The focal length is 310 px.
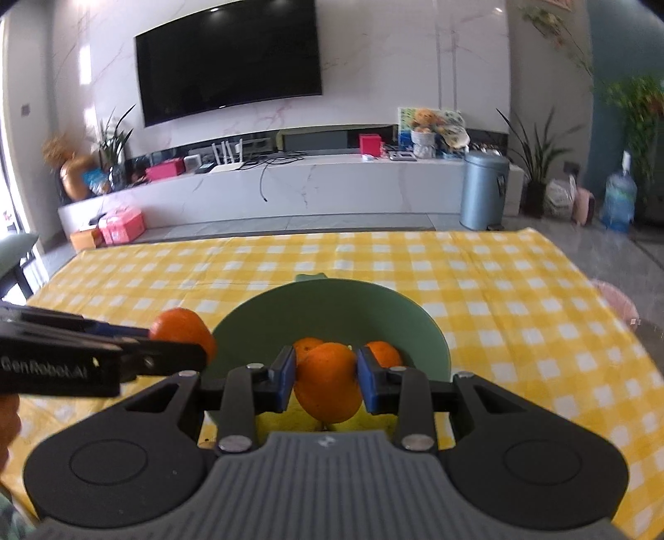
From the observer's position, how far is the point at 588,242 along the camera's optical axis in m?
1.36

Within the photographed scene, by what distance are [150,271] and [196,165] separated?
1.64m

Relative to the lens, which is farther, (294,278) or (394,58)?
(394,58)

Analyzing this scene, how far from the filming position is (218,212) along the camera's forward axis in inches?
70.54

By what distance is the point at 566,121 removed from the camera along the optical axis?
1.48 meters

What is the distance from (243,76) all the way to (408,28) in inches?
40.19

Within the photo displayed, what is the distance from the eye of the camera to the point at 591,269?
3.745 feet

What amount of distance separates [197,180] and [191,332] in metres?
1.80

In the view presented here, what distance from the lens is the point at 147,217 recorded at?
184.7 cm

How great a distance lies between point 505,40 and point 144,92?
7.728ft

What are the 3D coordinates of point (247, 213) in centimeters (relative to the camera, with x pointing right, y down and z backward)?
(-47.2, -39.4, -178.7)

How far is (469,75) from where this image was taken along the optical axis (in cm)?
145.7

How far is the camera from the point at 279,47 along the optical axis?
1385mm

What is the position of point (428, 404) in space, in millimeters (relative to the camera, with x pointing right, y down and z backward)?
(26, 32, -73)

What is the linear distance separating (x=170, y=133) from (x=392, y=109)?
1472 mm

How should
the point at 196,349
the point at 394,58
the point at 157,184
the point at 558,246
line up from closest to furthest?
the point at 196,349 → the point at 558,246 → the point at 394,58 → the point at 157,184

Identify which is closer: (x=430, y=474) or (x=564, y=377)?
(x=430, y=474)

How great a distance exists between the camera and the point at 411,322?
274mm

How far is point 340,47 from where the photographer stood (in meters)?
1.45

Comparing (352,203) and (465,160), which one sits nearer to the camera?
(465,160)

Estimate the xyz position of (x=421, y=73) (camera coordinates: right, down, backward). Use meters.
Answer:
(0.562, -1.225, -1.499)

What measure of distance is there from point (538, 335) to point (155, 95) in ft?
7.33

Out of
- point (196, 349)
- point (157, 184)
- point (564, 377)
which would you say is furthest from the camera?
point (157, 184)
